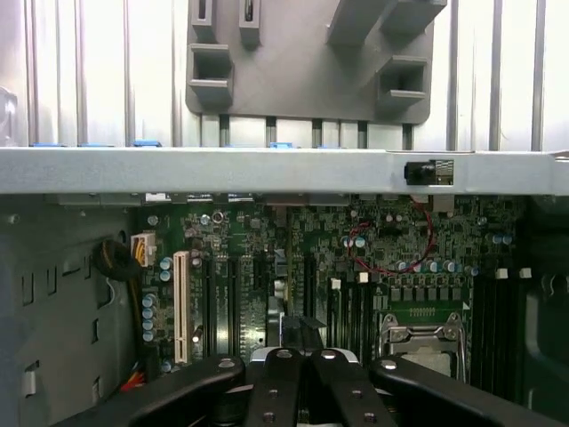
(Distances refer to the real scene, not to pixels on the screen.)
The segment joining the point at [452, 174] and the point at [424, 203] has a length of 136 millimeters.
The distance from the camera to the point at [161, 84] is 296 millimeters.
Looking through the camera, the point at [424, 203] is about 266 millimeters away.
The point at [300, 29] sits 293 millimeters from the camera.
